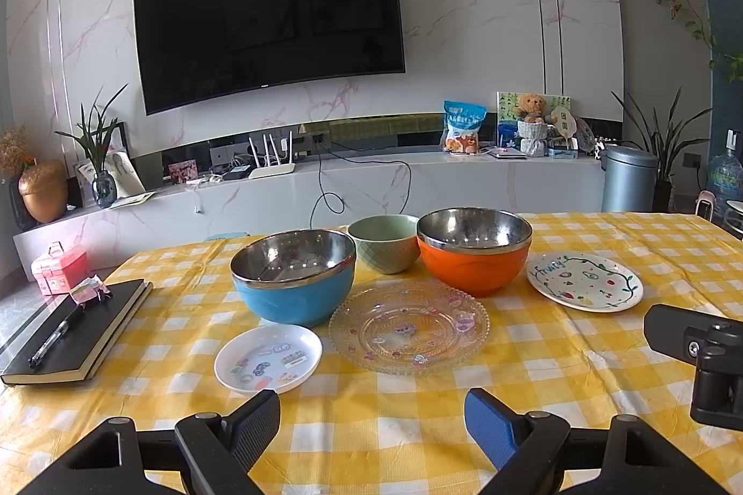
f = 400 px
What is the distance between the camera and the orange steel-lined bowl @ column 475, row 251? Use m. ~0.360 m
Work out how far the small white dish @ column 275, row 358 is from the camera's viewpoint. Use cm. ~34.8 cm
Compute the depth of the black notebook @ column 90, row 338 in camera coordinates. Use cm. ~36.1 cm
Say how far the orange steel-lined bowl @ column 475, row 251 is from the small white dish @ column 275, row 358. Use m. ~0.205 m
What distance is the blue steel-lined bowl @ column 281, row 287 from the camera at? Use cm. ~33.4 cm
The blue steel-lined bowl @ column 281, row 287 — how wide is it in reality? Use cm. ~12.0 cm
